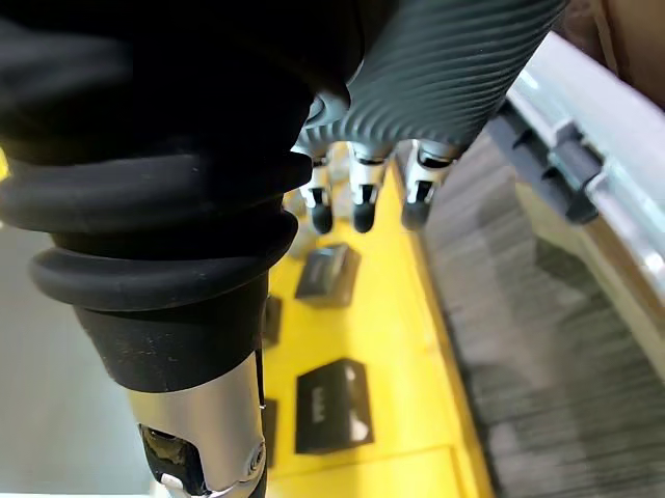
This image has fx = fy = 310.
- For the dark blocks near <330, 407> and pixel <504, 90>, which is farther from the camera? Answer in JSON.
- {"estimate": "dark blocks near <330, 407>"}
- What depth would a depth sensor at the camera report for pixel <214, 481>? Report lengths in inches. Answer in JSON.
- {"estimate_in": 3.0}
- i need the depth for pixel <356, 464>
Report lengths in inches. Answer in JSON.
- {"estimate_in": 17.9}
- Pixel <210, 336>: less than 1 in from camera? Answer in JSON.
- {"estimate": false}
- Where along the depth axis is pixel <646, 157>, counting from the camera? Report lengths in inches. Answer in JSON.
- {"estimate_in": 4.2}
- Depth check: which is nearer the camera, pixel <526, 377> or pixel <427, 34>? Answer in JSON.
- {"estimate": "pixel <427, 34>"}
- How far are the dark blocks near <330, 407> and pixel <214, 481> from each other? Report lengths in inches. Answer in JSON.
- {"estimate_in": 16.5}
